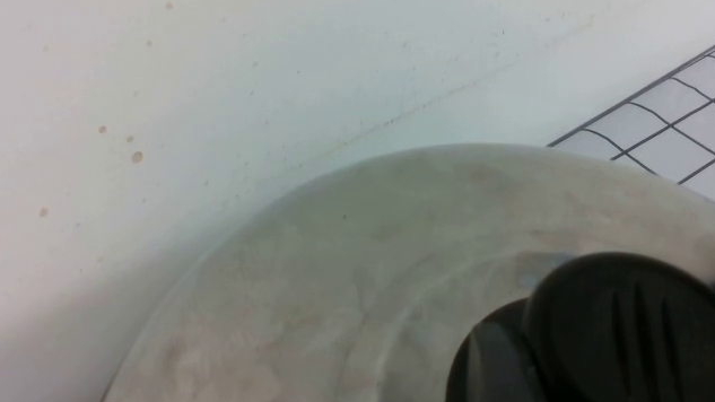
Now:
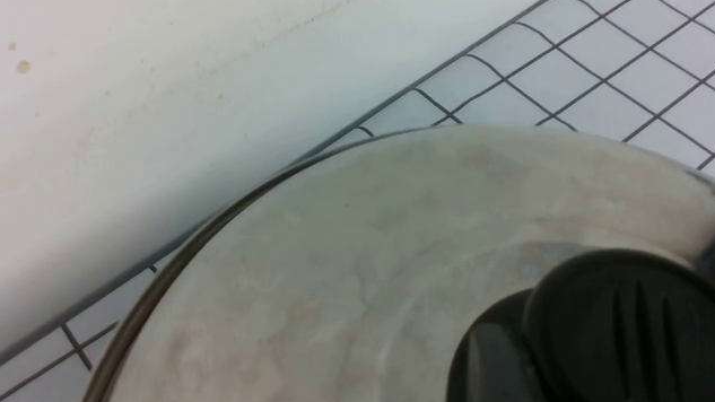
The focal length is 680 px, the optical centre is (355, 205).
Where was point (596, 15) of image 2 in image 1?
[665, 124]
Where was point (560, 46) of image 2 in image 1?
[629, 152]
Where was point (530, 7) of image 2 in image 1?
[599, 115]
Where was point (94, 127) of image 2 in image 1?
[193, 211]
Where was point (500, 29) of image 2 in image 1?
[569, 135]
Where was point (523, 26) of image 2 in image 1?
[592, 133]
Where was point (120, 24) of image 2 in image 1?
[224, 121]
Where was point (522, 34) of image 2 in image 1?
[591, 140]
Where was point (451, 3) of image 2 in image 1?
[521, 110]
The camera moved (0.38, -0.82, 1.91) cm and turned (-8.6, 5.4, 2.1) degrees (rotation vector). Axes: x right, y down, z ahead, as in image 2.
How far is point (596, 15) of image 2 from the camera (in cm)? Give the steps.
In image 1: (665, 124)
Lens distortion: small
Without the rotation = (665, 124) rotated by (8.6, -5.4, -2.1) degrees = (594, 13)
Disparity in x = 594 - 596 = -2 px, too small to triangulate
Depth by eye: about 51.4 cm
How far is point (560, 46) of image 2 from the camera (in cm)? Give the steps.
In image 1: (629, 152)
Lens distortion: small
Without the rotation = (629, 152) rotated by (8.6, -5.4, -2.1) degrees = (559, 42)
Disparity in y = 42 - 46 = -4 px, too small to triangulate
Depth by eye: about 49.3 cm
